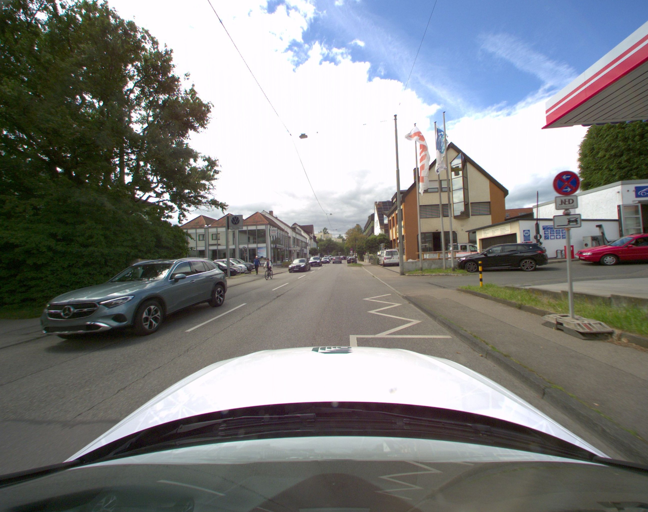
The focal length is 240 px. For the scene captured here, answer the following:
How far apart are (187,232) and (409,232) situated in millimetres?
21982

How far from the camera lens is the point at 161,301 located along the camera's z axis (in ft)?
18.1

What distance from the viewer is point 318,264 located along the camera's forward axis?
3801 cm

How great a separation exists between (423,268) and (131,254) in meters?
16.1

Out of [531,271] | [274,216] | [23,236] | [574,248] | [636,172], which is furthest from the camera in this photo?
[274,216]

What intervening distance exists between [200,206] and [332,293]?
9.69 meters

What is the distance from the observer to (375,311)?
650 centimetres

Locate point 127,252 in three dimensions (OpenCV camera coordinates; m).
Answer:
(-8.02, -0.10, 9.68)

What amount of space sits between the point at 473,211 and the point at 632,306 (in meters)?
26.2

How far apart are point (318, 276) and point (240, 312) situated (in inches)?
464

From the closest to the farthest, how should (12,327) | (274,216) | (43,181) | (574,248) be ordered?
1. (12,327)
2. (43,181)
3. (574,248)
4. (274,216)

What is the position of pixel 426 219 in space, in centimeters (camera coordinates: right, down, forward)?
(1102, -395, 2739)

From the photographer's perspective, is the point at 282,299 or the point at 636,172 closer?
the point at 282,299

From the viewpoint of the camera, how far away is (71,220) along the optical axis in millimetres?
8897

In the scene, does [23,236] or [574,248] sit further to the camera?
[574,248]

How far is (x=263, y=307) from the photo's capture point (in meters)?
7.37

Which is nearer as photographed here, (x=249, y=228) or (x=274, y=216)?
(x=249, y=228)

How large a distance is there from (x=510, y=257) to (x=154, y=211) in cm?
1825

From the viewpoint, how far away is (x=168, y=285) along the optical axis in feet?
19.0

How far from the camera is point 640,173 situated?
22.5 meters

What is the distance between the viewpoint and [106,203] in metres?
8.37

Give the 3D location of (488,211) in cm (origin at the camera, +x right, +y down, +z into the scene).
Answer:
(1781, -479, 2704)

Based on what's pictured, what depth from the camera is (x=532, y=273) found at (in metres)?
11.9
